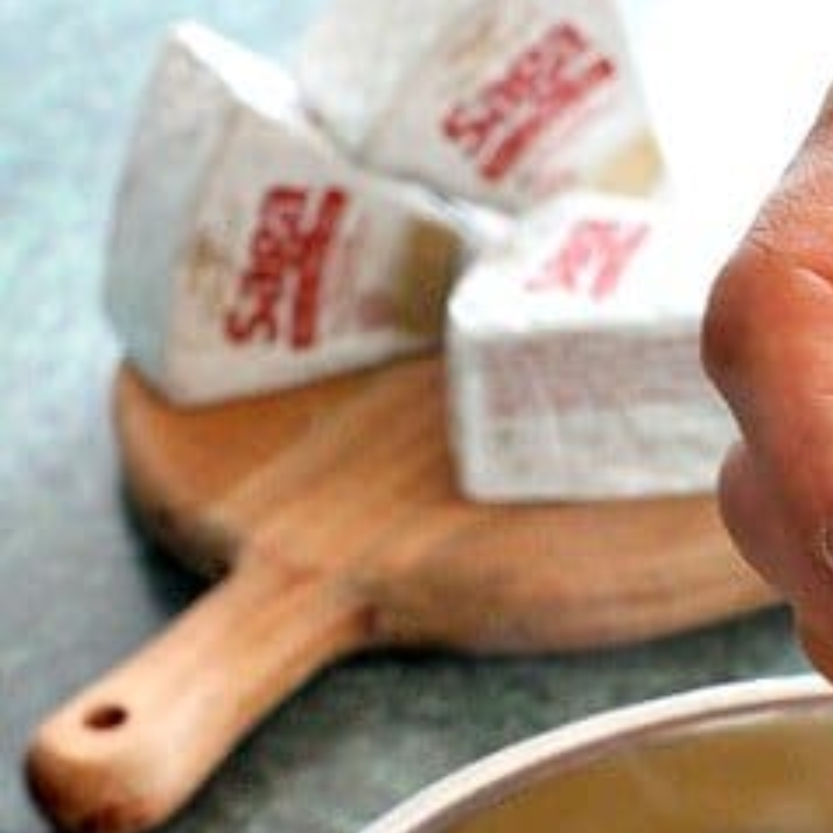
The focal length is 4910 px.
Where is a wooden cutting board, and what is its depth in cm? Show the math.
Position in the image: (348, 575)
Edges: (40, 729), (726, 435)
Span in pixels = √((726 - 40)² + (729 - 435)²) = 746 px
Actual span ≈ 16.4 cm
Distance from the camera = focal length × actual span / span in pixels = 4910 × 16.4 / 746 = 107.9 cm
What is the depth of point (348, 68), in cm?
113.7
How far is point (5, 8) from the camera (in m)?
1.37
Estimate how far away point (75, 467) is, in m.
1.15
